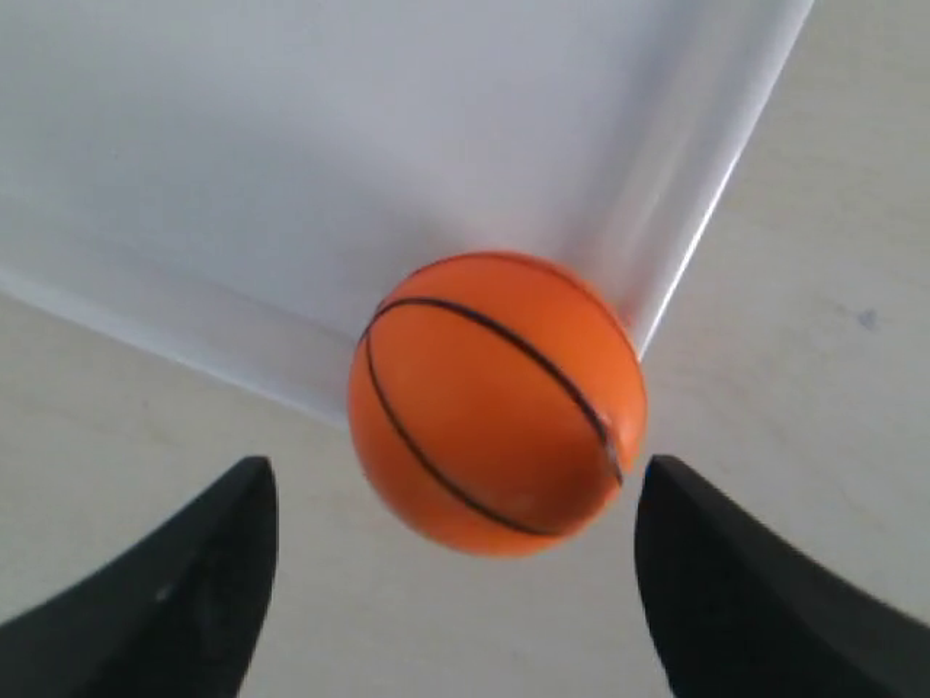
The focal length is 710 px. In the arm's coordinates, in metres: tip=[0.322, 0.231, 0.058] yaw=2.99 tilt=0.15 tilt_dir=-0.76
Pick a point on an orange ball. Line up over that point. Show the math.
Orange ball: pixel (499, 391)
Where the gripper would land: (462, 497)
Error right in the image: about 0.005 m
Error up in the image: about 0.019 m
Image right, in the arm's axes = (cos(yaw), sin(yaw)) = (cos(2.99), sin(2.99)) = (-0.989, 0.151)
Image up, in the arm's axes = (-sin(yaw), cos(yaw)) = (-0.151, -0.989)
Move = error right * image right + error up * image up = 0.005 * (-0.989, 0.151) + 0.019 * (-0.151, -0.989) = (-0.008, -0.018) m
Target = tip + move = (0.322, 0.231) + (-0.008, -0.018) = (0.314, 0.213) m
Length of the move = sqrt((-0.008)^2 + (-0.018)^2) = 0.01970 m
Lined up before moving (within 0.02 m)? 0.01970 < 0.02, so yes
